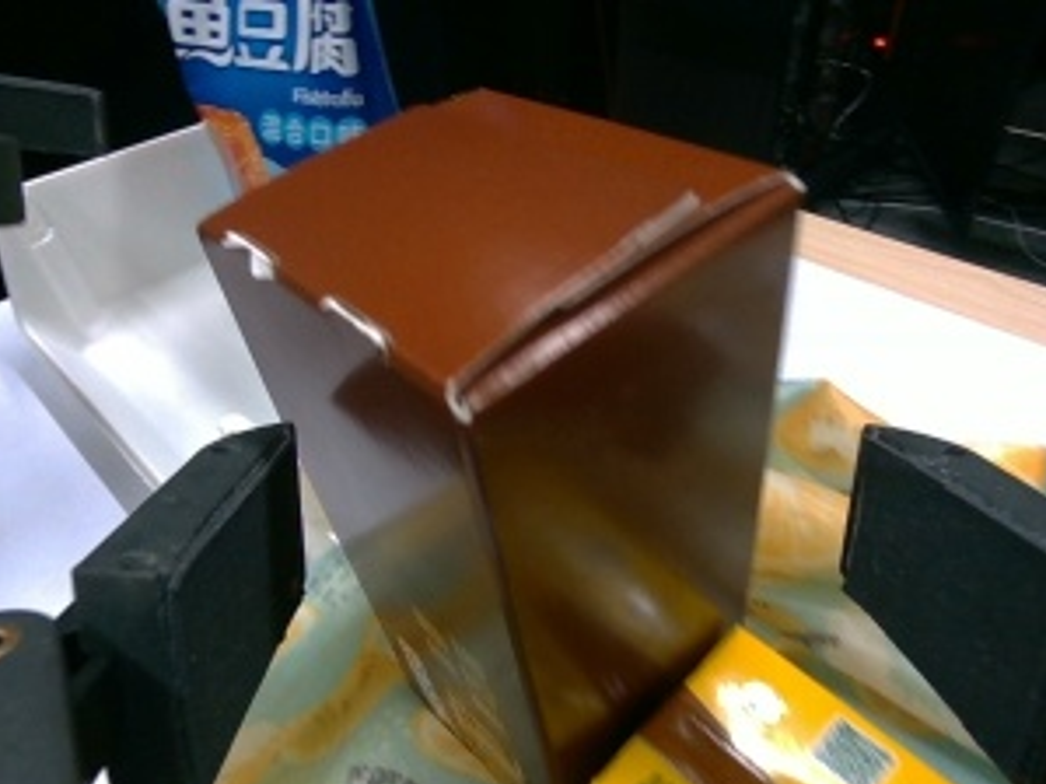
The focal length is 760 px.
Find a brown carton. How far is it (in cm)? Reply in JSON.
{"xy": [505, 271], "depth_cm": 7.5}
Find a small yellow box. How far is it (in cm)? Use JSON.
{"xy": [757, 761], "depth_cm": 11.4}
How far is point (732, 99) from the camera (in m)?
1.495
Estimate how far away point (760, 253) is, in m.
0.082
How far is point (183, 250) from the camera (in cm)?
45.4
